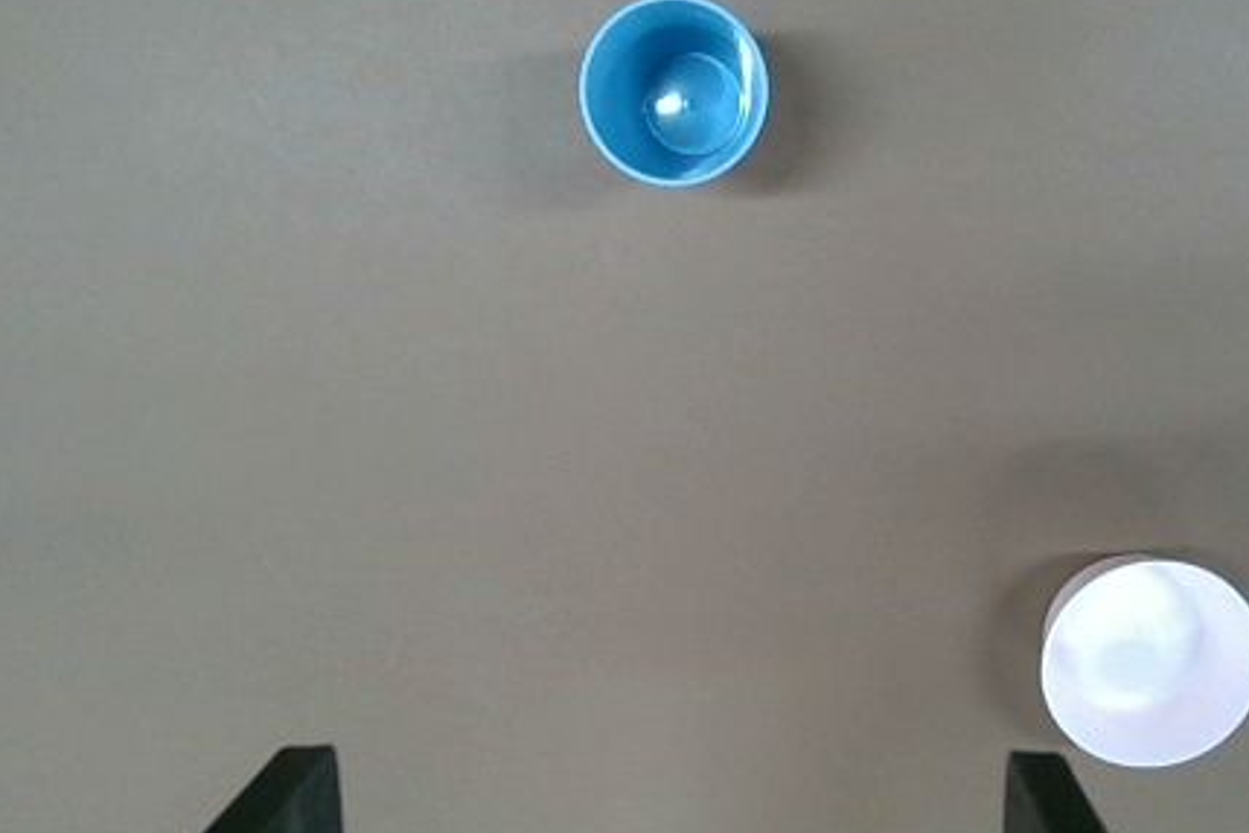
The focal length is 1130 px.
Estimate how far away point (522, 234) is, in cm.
60.7
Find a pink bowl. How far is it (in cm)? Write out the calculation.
Location: (1151, 656)
Edges: (1154, 557), (1154, 767)
Size in pixels = 767 - 557 = 210 px
Actual size ~ 11.9 cm
Distance from the camera = focal length * actual size / size in pixels = 1130 * 11.9 / 210 = 64.0 cm
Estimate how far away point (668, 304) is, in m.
0.612
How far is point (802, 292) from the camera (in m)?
0.608
